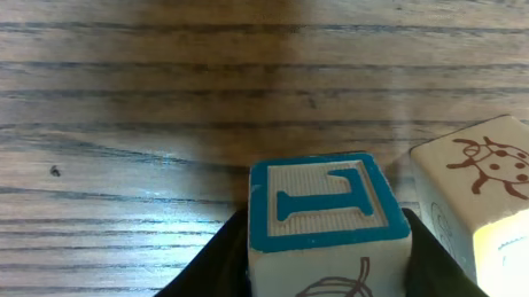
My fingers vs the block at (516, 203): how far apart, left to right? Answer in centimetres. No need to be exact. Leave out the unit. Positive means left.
-4

